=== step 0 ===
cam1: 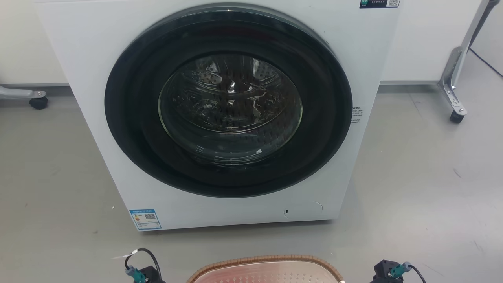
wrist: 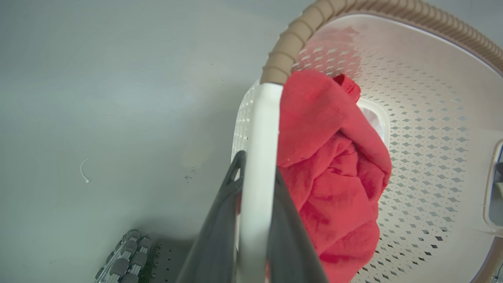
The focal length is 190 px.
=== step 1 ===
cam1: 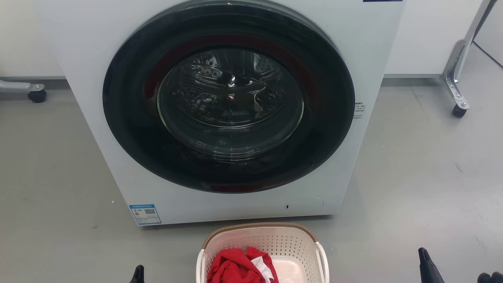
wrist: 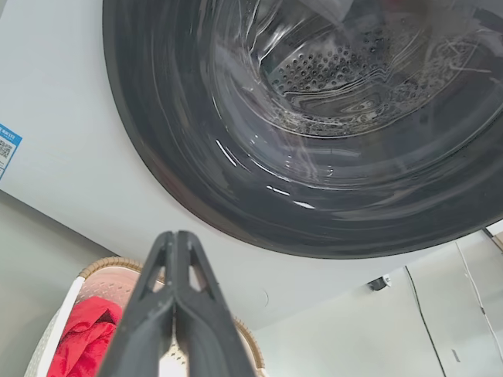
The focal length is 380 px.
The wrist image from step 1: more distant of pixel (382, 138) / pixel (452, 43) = pixel (382, 138)
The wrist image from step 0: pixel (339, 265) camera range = 0.137 metres
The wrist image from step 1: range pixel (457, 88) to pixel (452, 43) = 0.048 metres
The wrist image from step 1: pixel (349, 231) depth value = 0.497 metres
